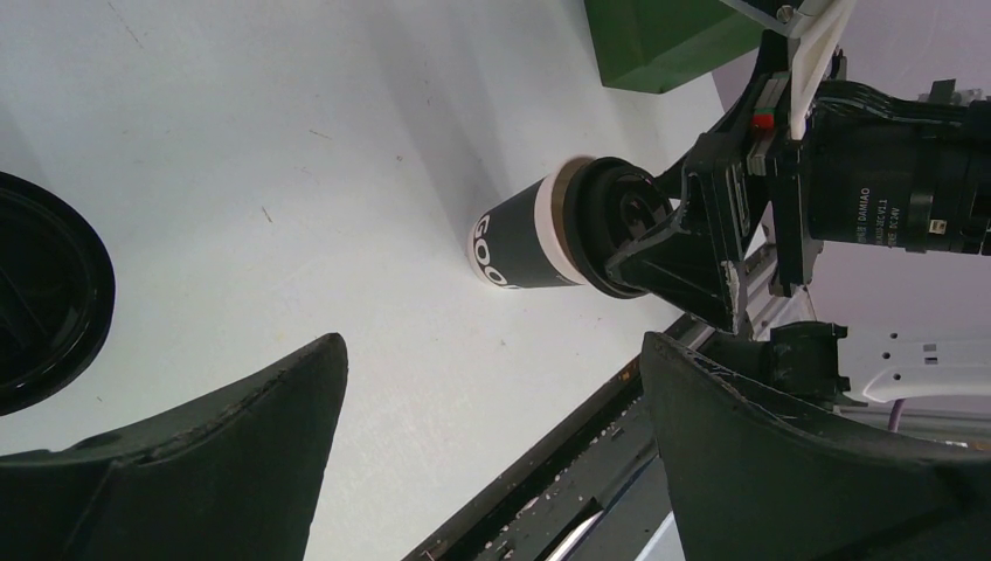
Prompt: An instruction says 'move ___ from the green block at [665, 41] to reach the black lid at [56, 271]' in the camera's view. Which word would make it wrong, left or right?
A: left
B: right
Response: B

Prompt: Would pushing the black lid to the right, as seen from the camera, move it toward the green block at [665, 41]?
A: yes
B: no
Response: A

Prompt: A gripper starting at the camera moves straight at a fixed speed. Which of the black lid or the green block at [665, 41] takes less time to reach?
A: the green block
B: the black lid
Response: B

